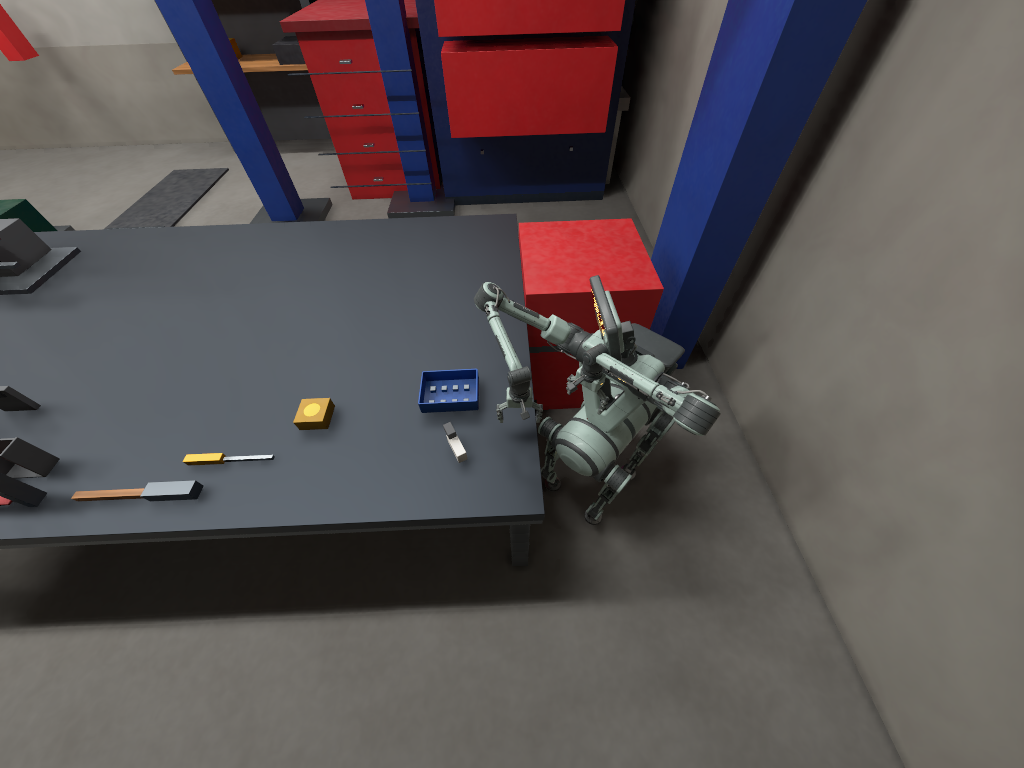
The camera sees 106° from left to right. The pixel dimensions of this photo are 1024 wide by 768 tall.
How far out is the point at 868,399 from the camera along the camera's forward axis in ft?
5.097

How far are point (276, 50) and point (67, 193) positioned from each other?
123.04 inches

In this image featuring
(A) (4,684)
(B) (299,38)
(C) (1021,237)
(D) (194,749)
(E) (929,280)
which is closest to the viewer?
(C) (1021,237)

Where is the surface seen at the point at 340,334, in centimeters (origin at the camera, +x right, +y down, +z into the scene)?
(-80.1, -23.1, 179.7)

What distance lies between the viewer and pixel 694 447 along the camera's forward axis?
234.5cm

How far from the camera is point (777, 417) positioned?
208.5cm

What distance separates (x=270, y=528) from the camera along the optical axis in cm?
125.2

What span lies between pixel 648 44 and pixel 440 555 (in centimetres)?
467.3

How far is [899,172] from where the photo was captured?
54.94 inches

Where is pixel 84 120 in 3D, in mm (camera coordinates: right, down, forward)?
(-5947, -3665, 5352)

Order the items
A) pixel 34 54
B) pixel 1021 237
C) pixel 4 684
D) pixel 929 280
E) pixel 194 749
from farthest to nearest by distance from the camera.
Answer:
pixel 34 54
pixel 4 684
pixel 194 749
pixel 929 280
pixel 1021 237

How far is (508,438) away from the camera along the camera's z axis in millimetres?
1430

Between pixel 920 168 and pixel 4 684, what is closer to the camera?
pixel 920 168

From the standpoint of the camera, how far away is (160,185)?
15.401ft

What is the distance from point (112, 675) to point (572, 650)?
2.032 metres

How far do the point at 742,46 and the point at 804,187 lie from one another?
69.0cm

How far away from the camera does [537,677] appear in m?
1.662

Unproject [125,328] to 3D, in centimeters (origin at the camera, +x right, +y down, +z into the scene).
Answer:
(-186.0, -26.7, 185.2)

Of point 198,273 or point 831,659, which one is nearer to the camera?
point 831,659

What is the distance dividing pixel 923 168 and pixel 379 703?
287.8 centimetres

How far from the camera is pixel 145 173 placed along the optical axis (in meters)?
4.988

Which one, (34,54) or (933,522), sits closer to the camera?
(933,522)

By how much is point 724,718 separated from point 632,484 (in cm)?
102.7
